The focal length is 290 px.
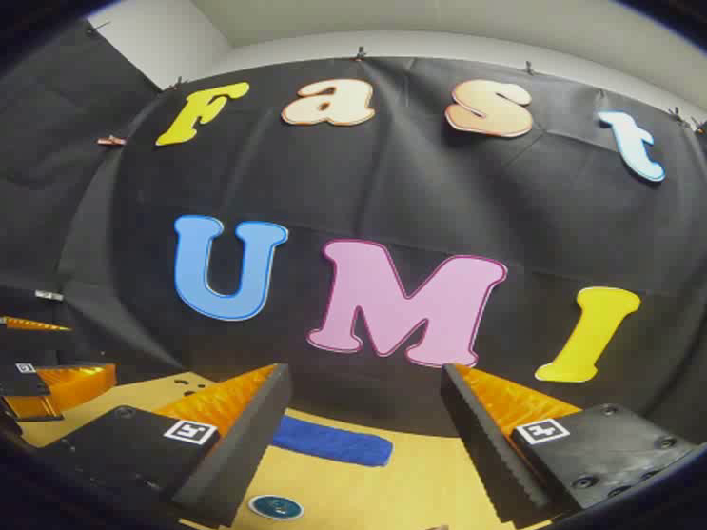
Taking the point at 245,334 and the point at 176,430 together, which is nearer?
the point at 176,430

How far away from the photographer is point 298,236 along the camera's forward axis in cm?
62.5

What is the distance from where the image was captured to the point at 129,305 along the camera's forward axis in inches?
25.37

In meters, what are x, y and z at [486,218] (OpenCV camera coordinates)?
(0.269, -0.110, 0.534)

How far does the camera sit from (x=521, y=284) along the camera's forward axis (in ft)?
1.683

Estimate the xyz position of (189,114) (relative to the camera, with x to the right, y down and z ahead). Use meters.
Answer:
(-0.454, -0.471, 0.568)

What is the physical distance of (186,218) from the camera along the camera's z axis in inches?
25.18

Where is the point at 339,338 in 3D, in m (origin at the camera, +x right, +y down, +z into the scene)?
(-0.031, 0.176, 0.596)

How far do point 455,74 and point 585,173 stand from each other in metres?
0.433

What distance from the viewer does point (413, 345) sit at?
565 mm

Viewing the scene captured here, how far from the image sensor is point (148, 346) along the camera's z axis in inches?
26.96

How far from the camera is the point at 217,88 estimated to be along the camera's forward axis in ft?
1.899

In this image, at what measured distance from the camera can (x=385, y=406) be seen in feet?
1.958

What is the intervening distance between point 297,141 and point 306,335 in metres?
0.522

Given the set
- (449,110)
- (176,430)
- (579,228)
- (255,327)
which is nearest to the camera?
(176,430)

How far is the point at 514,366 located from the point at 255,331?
0.609m

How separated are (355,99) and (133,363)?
3.638ft

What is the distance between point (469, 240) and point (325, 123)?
1.506 feet

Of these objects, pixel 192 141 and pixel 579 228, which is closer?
pixel 579 228

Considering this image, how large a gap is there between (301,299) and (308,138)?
433 millimetres

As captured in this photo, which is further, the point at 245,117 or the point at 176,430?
the point at 245,117

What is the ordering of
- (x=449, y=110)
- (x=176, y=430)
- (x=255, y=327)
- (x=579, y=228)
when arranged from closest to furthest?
(x=176, y=430) → (x=579, y=228) → (x=449, y=110) → (x=255, y=327)

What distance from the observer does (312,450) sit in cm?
53.9
